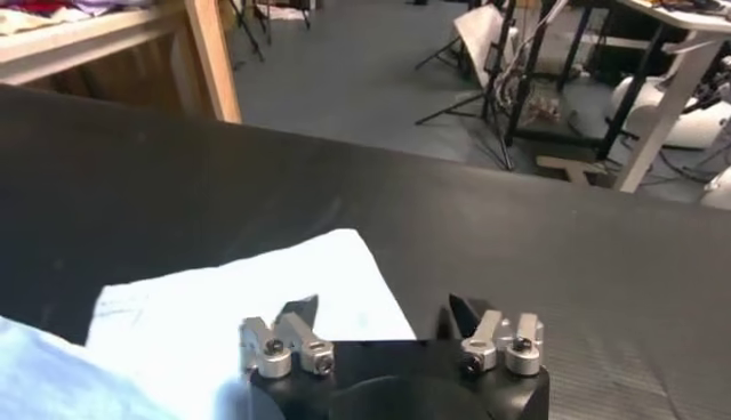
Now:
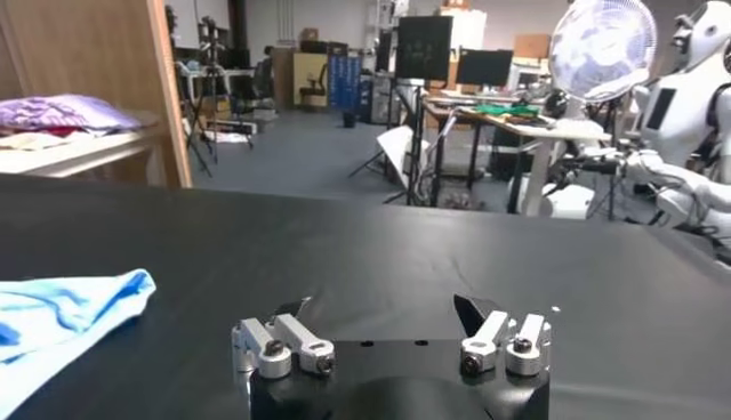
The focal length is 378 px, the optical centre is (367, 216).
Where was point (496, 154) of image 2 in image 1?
[600, 47]
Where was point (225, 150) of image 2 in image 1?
[279, 29]
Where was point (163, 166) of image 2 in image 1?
[191, 57]
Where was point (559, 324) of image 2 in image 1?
out of view
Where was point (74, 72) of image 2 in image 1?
out of view
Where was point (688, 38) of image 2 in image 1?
out of view
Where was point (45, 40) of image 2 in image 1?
out of view
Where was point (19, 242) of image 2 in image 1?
out of view
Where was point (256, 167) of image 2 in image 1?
[313, 51]
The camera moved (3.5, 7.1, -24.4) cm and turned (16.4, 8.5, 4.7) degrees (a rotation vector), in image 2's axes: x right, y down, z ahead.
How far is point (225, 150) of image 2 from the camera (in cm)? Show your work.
In image 1: (279, 29)
Lens distortion: small
Corrected for the turn = (279, 29) rotated by (-16.4, -8.5, -4.7) degrees = (218, 154)
Parallax in x = 218 − 225 = -7 px, too small to triangulate
Depth ≈ 402.9 cm
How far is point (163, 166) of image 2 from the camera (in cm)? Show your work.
In image 1: (191, 57)
Lens distortion: small
Corrected for the turn = (191, 57) rotated by (-16.4, -8.5, -4.7) degrees = (125, 183)
Parallax in x = 125 − 163 = -38 px
Pixels from centre = 125 − 367 = -242 px
Depth = (focal length × move right − pixels from centre × move ahead) ÷ parallax = (378 × 3.5 − (-242) × (-24.4)) ÷ (-38) = (1323 − 5904.8) ÷ (-38) = -4581.8 ÷ (-38) = 120.6 cm
